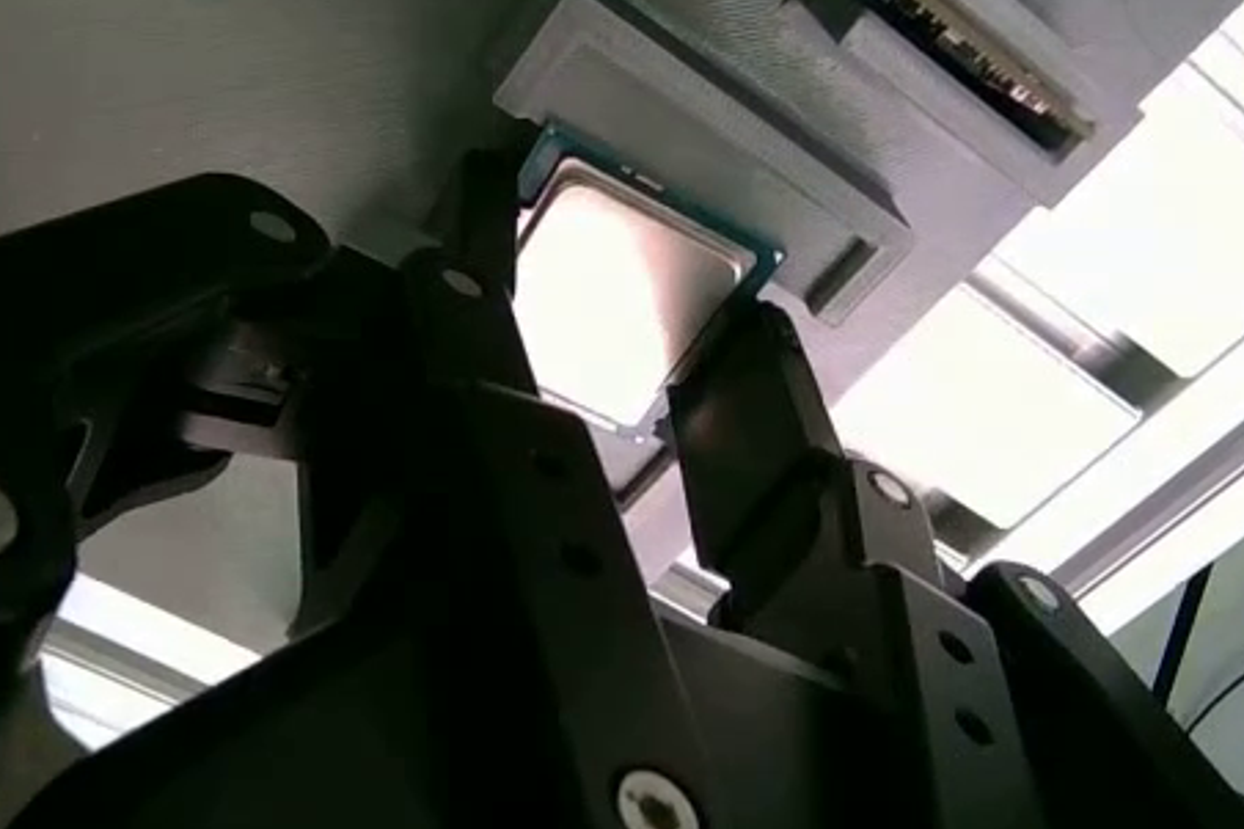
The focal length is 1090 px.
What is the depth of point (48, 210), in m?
0.16
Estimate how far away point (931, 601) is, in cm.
9.9
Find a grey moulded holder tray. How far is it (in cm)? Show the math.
Position in the image: (587, 64)
Edge pixels: (521, 25), (892, 268)
Size in the image = sqrt((892 - 521)**2 + (268 - 25)**2) = 443 px
Physical size ~ 5.9 cm
Depth = focal length * physical size / size in the image = 1090 * 5.9 / 443 = 14.5 cm
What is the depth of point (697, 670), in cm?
8.4
